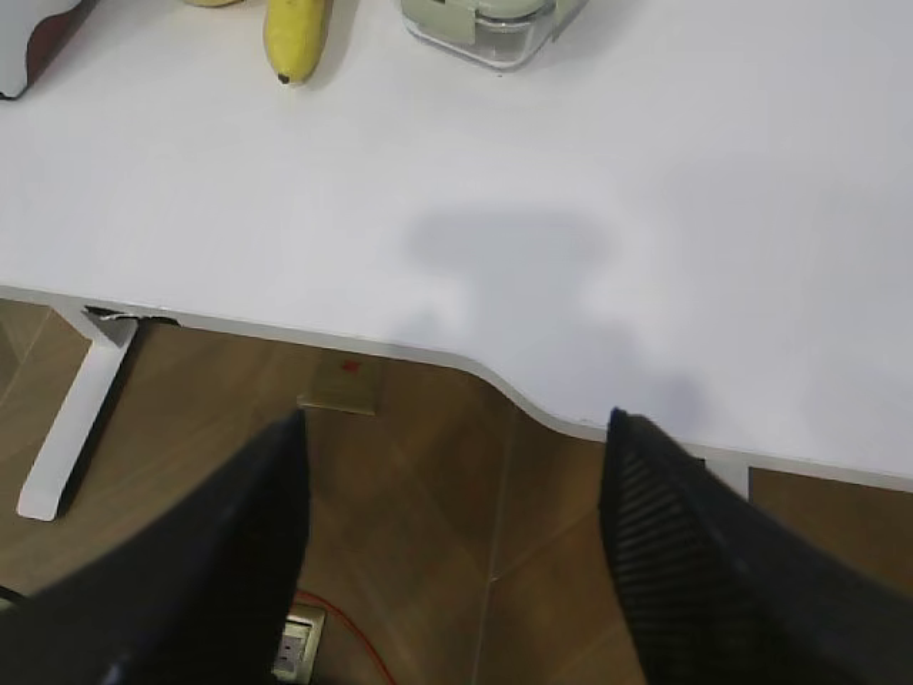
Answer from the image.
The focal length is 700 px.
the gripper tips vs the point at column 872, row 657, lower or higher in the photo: higher
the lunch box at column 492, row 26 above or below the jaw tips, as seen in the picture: above
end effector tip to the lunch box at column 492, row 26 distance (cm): 29.8
